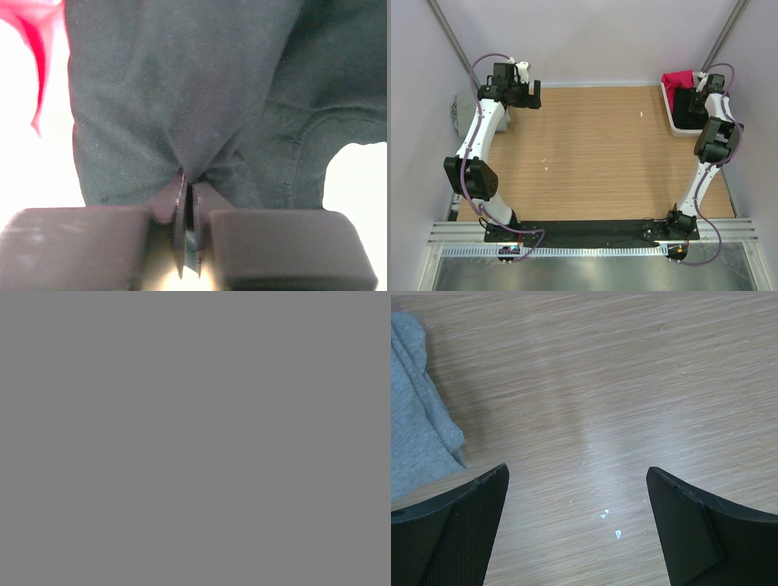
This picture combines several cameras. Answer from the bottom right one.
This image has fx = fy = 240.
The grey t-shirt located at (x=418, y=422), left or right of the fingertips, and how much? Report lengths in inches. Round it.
7 in to the left, roughly.

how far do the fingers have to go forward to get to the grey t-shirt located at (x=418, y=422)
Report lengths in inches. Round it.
Looks like 4 in.

